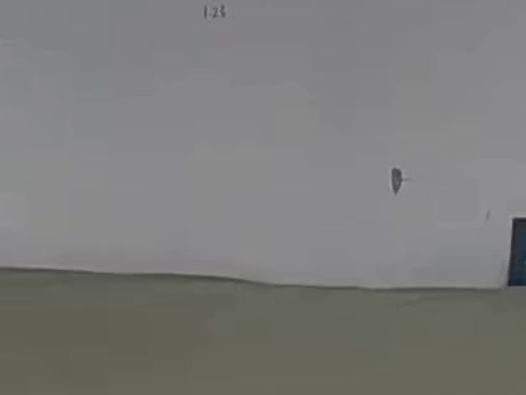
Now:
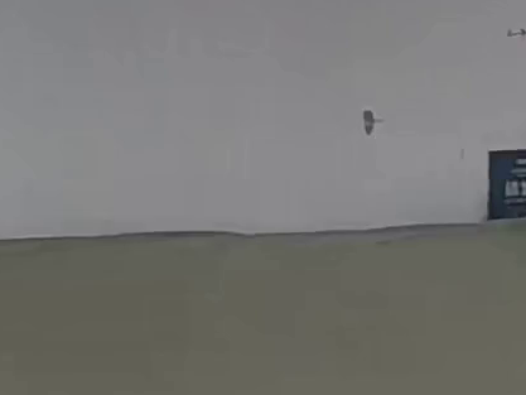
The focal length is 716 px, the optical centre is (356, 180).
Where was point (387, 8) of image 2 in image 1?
[422, 67]
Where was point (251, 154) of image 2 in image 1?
[275, 203]
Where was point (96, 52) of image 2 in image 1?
[128, 87]
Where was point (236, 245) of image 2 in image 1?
[255, 292]
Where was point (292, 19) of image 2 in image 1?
[327, 71]
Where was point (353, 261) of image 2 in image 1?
[373, 318]
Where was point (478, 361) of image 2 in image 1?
out of view
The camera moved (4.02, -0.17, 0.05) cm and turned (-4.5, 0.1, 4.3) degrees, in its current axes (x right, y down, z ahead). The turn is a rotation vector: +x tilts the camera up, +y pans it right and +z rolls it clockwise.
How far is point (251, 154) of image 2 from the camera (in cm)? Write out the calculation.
Match in image 1: (275, 203)
Lens distortion: small
Corrected for the turn = (275, 203) rotated by (4.5, -0.1, -4.3) degrees = (274, 153)
Parallax in x = 274 − 251 = 23 px
Pixels from centre = 274 − 356 = -82 px
Depth = (focal length × move right − pixels from centre × move ahead) / parallax = (716 × 4.02 − (-82) × 0.05) / 23 = (2878.32 − (-4.1)) / 23 = 2882.42 / 23 = 125.3 cm
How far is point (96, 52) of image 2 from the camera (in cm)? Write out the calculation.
Match in image 1: (128, 87)
Lens distortion: too large to triangulate
Estimated depth ≈ 120.9 cm
